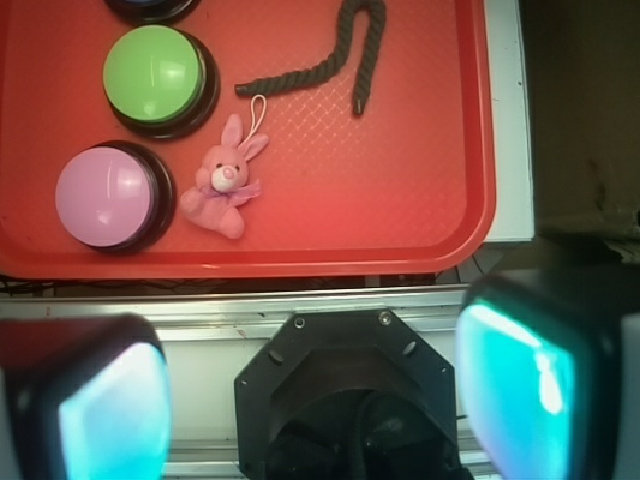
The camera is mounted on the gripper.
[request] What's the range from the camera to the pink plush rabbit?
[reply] roughly 280mm
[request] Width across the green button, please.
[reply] roughly 70mm
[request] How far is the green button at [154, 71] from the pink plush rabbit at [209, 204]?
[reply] roughly 102mm
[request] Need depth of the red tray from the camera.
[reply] roughly 309mm
